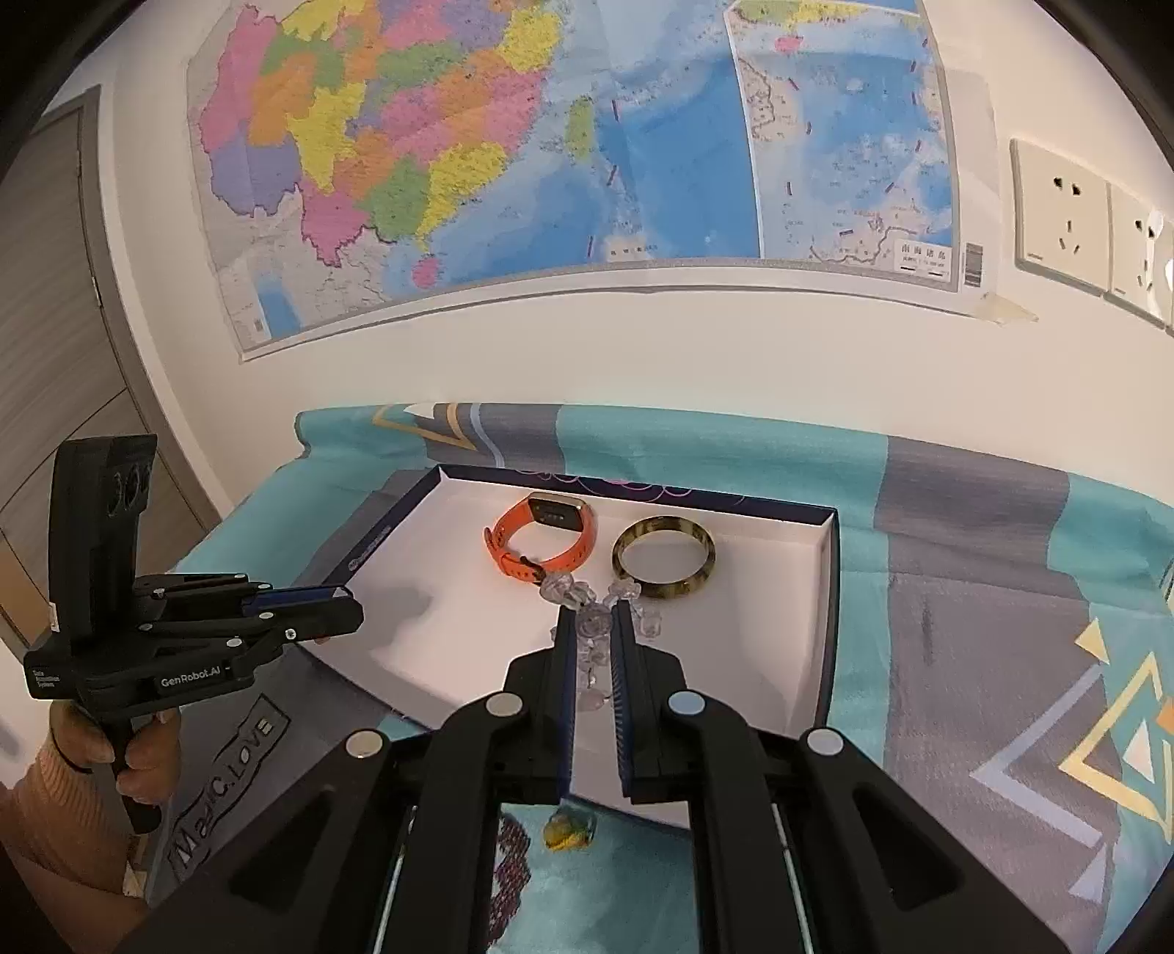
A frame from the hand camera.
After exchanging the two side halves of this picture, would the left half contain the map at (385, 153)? no
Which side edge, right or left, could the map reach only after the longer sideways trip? right
